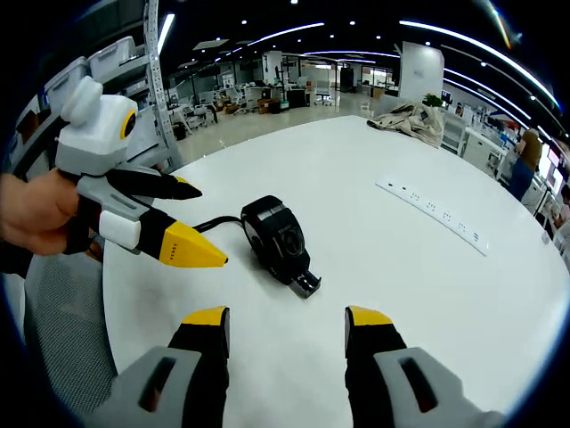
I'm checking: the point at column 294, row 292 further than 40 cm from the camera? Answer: no
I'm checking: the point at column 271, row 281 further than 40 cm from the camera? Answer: no
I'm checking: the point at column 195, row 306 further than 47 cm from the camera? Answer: no
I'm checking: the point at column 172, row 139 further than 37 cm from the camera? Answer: yes
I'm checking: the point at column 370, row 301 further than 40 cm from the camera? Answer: no
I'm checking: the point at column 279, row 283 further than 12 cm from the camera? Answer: yes
